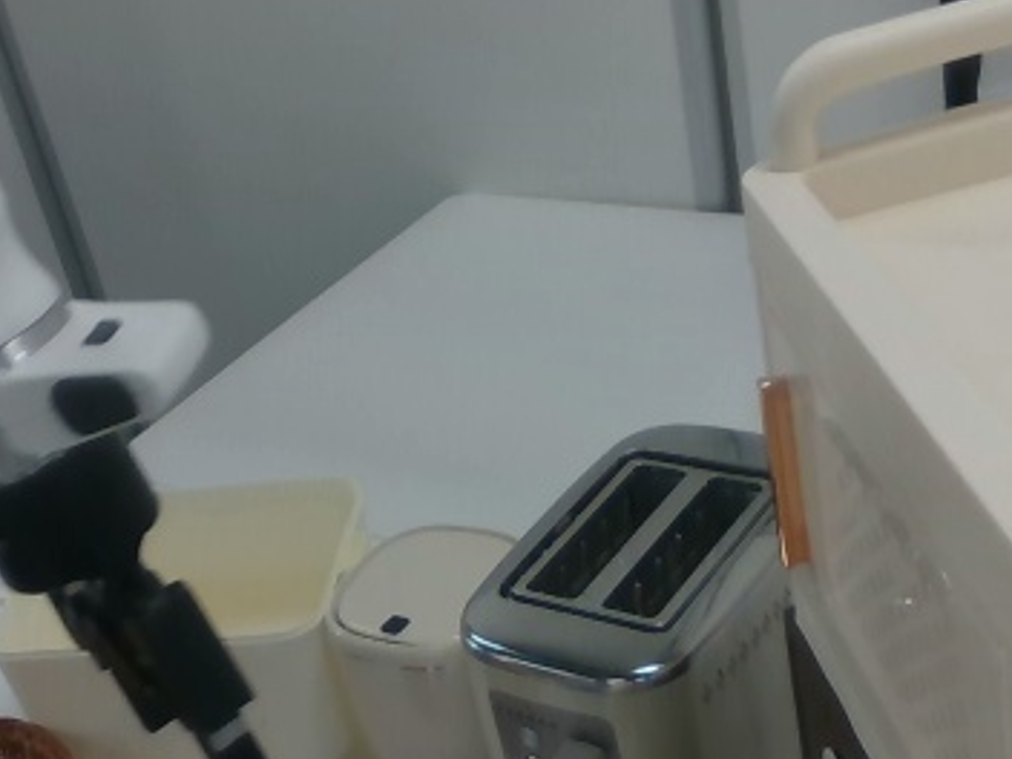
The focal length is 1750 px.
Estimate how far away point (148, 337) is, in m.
0.660
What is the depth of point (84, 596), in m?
0.737
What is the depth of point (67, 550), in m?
0.693
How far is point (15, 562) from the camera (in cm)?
69.7
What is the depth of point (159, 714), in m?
0.815
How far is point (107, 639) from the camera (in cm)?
72.1
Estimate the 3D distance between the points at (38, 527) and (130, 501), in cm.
3.9
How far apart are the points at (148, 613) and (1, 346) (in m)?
0.117
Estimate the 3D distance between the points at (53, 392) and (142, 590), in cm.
9.8
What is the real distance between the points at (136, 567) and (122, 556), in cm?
0.8
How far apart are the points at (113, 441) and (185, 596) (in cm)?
7.2
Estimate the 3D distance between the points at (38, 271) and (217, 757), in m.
0.212
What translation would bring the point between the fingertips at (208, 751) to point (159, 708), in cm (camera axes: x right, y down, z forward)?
-2.6, -1.6, 3.2
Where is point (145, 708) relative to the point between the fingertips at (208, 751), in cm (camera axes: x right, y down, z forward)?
-3.3, -1.6, 2.9
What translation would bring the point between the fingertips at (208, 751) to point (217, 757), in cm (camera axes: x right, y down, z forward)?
0.9, -0.5, -5.4
